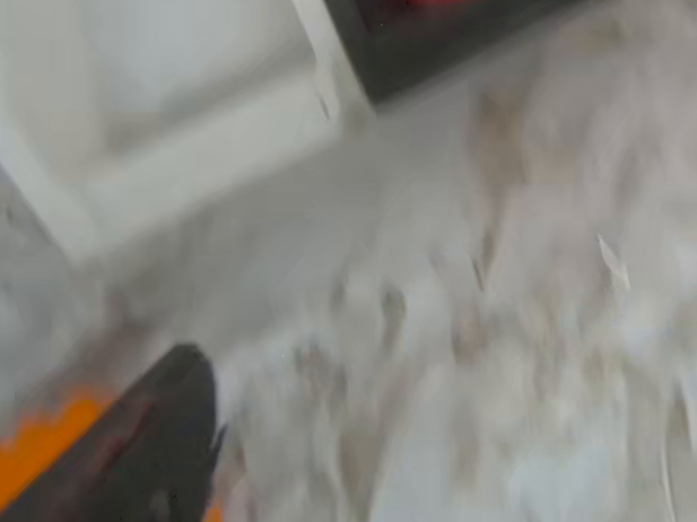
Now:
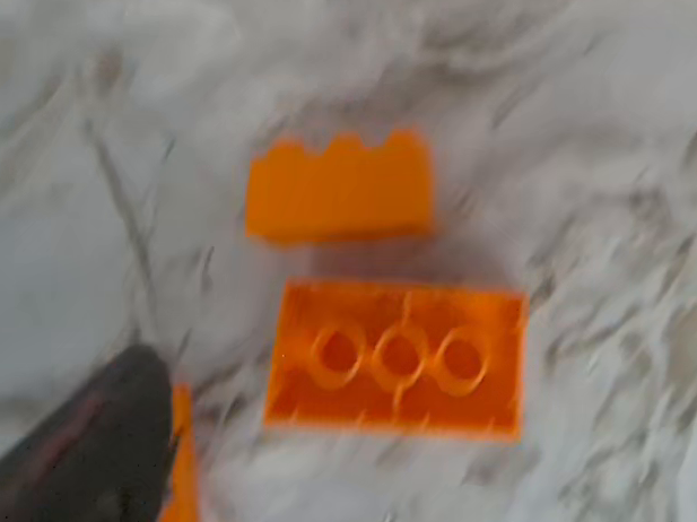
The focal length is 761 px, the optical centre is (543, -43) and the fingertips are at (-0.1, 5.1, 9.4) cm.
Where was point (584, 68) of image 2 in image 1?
[242, 270]
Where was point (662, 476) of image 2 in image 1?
out of view
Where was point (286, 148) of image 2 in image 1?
out of view
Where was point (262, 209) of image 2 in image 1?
out of view
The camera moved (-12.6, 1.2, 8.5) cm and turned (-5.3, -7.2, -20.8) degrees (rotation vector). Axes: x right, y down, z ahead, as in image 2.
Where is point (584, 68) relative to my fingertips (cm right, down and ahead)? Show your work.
Same point in image 1: (242, 270)
Lens distortion: small
Corrected for the turn = (242, 270) rotated by (5.3, 7.2, 20.8) degrees = (281, 79)
Disparity in x = 281 - 584 = -303 px
Pixels from centre = 281 - 543 = -262 px
Depth = (focal length * move right - pixels from centre * move ahead) / disparity = (761 * (-12.6) - (-262) * 8.5) / (-303) = (-9588.6 - (-2227)) / (-303) = -7361.6 / (-303) = 24.3 cm
Right of the camera: about 1.3 cm
Down from the camera: about 3.3 cm
Offset = (right, down, depth) - fingertips = (1.3, 3.3, 24.3) - (-0.1, 5.1, 9.4) = (1.4, -1.8, 14.9) cm
Between the fingers? no
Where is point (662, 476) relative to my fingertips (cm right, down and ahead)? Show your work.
Same point in image 1: out of view, so can't triangulate
Estimated depth: about 20.5 cm
Right of the camera: about 3.2 cm
Down from the camera: about 13.0 cm
Offset = (right, down, depth) - fingertips = (3.2, 13.0, 20.5) - (-0.1, 5.1, 9.4) = (3.3, 7.9, 11.1) cm
Between the fingers? no
